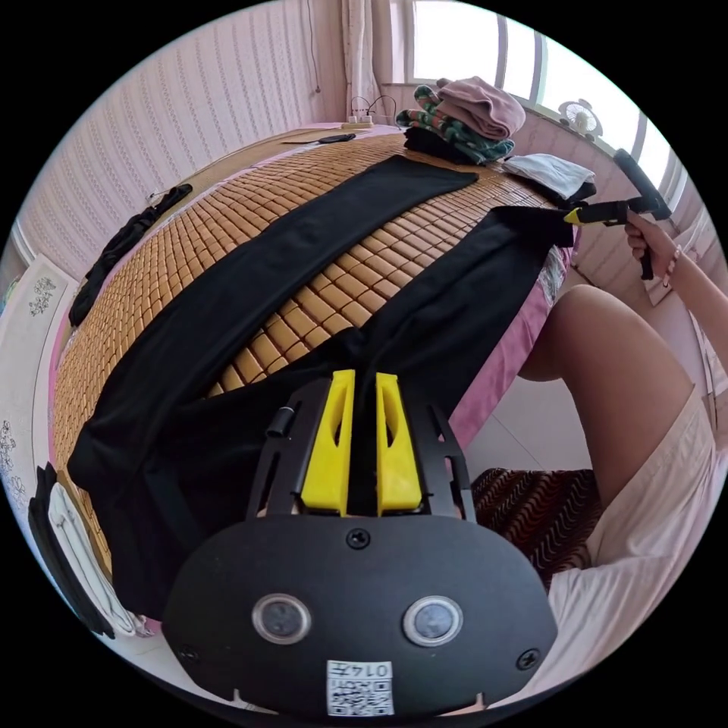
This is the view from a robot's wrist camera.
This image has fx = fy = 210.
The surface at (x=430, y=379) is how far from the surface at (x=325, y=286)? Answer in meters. 0.170 metres
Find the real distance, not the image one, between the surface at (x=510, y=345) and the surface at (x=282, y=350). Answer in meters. 0.274 metres
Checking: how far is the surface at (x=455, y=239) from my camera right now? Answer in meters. 0.282 metres
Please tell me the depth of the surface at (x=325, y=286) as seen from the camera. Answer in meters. 0.254 metres
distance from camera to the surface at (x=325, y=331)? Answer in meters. 0.229 metres
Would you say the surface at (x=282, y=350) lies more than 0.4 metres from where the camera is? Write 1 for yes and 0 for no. 0
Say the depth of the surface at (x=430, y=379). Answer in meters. 0.204 metres
